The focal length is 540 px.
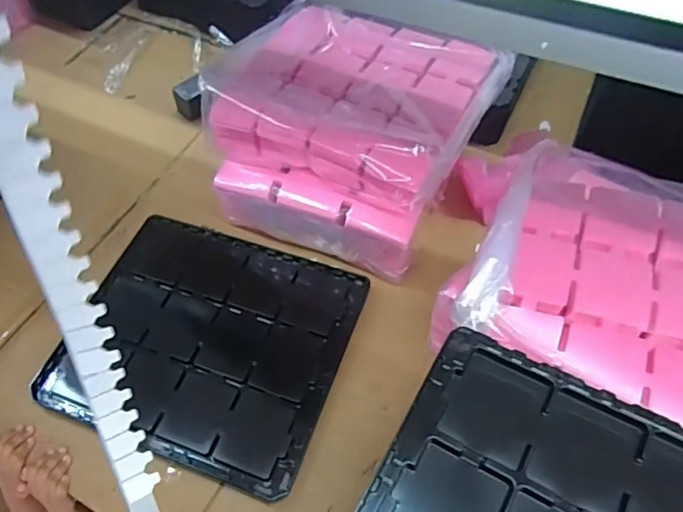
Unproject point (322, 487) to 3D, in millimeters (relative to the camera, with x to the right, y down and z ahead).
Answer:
(-25, 288, 646)

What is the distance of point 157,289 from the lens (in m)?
0.781

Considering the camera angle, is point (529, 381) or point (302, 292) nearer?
point (529, 381)

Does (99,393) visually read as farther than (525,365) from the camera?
No

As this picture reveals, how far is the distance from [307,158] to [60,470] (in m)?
0.524

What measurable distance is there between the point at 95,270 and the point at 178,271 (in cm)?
12.5

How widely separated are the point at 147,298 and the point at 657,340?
2.102ft

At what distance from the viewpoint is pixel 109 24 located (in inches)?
48.12

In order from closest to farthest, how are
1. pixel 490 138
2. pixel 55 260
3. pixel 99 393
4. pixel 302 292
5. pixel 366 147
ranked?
pixel 55 260 < pixel 99 393 < pixel 366 147 < pixel 302 292 < pixel 490 138

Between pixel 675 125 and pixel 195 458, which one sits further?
pixel 675 125

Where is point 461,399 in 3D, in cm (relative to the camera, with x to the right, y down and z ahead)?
(11.1, 13.7, 51.3)

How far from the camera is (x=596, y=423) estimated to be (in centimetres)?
49.9

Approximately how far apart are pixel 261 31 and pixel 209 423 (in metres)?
0.606

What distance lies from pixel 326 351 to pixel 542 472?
33.8 centimetres

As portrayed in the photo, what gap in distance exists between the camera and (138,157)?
1.046 m

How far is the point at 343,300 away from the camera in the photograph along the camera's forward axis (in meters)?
0.790

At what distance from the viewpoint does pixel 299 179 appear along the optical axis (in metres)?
0.768

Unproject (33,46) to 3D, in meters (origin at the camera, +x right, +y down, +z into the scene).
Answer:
(-0.667, -0.448, 1.146)

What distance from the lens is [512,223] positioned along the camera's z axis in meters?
0.646

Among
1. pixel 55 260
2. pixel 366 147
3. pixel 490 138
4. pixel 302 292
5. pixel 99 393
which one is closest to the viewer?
pixel 55 260

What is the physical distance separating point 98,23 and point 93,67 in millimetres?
179

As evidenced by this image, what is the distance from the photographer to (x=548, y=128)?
1.032 m

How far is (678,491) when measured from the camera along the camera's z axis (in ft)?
1.536
